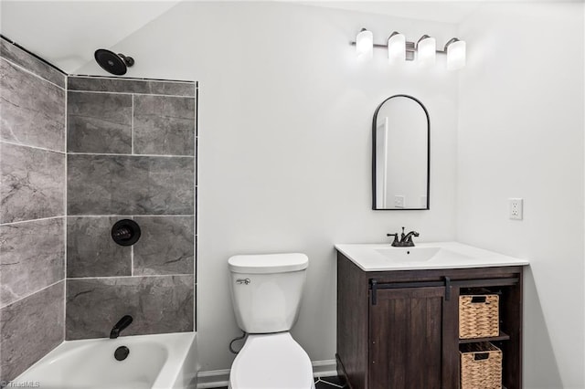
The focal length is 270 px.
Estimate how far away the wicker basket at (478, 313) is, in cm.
136.8
